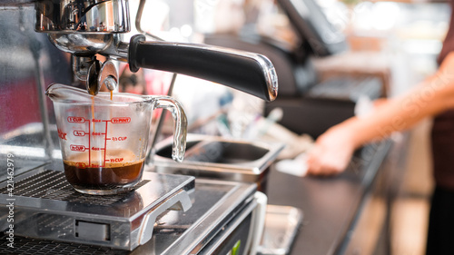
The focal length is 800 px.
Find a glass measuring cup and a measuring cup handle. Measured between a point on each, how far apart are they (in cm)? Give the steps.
Glass measuring cup: at (109, 136), depth ≈ 69.5 cm
Measuring cup handle: at (177, 124), depth ≈ 72.7 cm
Difference across the image ≈ 5.8 cm
Depth difference = 72.7 − 69.5 = 3.2 cm
Total distance = √(difference across the image² + depth difference²) = √(5.8² + 3.2²) = 6.6 cm
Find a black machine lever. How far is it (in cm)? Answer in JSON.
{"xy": [206, 63], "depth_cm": 66.9}
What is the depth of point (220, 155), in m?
1.060
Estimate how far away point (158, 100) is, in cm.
71.6
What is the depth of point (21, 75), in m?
0.766
